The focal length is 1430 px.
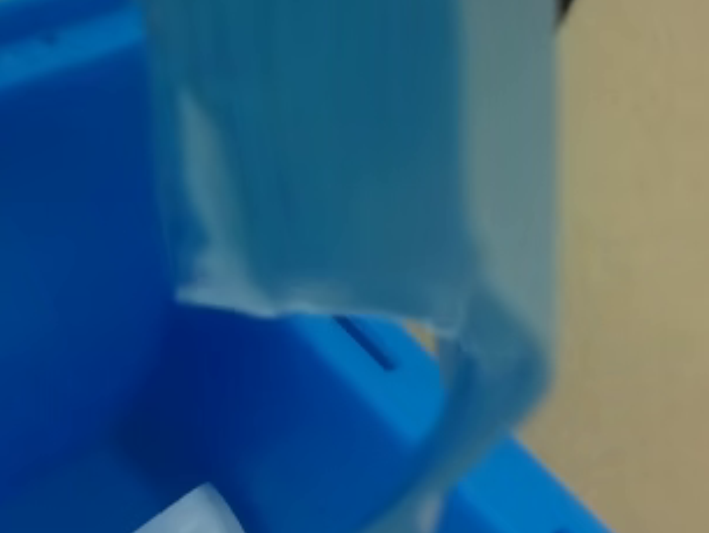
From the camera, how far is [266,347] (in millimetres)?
271

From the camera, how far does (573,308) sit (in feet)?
1.123

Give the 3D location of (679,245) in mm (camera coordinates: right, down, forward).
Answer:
(80, -5, 356)

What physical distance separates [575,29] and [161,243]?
0.172 meters

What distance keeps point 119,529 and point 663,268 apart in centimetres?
14.5

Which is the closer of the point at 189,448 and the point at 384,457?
the point at 384,457

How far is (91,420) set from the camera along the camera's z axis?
0.297 meters

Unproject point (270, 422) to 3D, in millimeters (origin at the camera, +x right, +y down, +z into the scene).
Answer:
(-16, 30, 276)

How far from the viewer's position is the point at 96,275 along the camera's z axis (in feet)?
0.855

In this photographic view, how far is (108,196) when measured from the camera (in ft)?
0.807

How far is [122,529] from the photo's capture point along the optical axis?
0.297m

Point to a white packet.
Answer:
(345, 50)

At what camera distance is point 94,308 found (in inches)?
10.56

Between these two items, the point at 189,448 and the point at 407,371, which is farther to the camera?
the point at 189,448

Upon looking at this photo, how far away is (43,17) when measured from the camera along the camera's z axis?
21.6 centimetres

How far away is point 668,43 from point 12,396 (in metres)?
0.212

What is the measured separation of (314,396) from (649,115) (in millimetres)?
157
